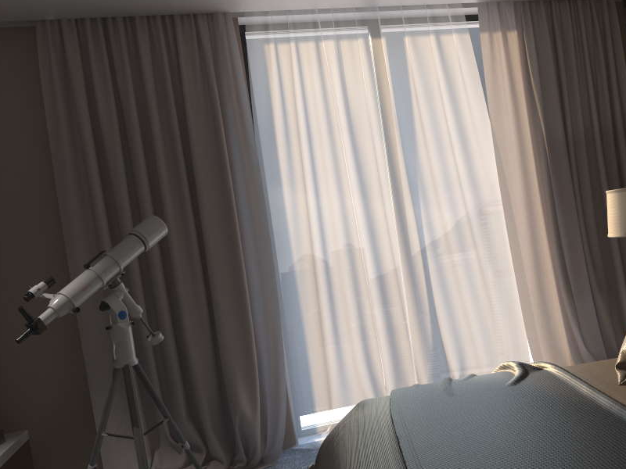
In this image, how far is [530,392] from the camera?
2.04 meters

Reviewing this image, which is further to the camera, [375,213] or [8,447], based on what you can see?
[375,213]

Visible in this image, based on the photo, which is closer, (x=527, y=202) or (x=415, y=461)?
(x=415, y=461)

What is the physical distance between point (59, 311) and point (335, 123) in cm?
181

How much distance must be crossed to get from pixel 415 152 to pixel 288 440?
1.87 meters

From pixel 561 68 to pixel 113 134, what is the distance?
269cm

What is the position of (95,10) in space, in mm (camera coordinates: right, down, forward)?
(-1095, -1149, 3786)

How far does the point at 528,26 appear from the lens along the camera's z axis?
13.8ft

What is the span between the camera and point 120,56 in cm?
390

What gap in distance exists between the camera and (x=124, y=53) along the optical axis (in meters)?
3.87

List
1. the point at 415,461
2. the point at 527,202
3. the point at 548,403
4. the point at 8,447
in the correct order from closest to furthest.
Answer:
the point at 415,461
the point at 548,403
the point at 8,447
the point at 527,202

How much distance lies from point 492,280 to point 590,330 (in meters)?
0.70

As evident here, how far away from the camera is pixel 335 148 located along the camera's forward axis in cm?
404

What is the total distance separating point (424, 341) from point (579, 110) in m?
1.78

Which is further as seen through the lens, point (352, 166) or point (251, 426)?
point (352, 166)

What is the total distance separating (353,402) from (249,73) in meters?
1.99

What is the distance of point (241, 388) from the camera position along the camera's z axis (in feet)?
12.3

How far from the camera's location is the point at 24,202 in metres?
3.92

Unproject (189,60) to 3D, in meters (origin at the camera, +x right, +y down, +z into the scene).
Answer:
(-0.66, -0.95, 3.96)

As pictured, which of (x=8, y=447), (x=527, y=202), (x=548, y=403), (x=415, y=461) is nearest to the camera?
(x=415, y=461)

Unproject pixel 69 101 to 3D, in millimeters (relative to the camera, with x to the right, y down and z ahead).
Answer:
(-1265, -701, 3900)

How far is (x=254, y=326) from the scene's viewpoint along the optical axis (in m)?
3.96

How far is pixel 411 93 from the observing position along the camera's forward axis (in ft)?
13.5
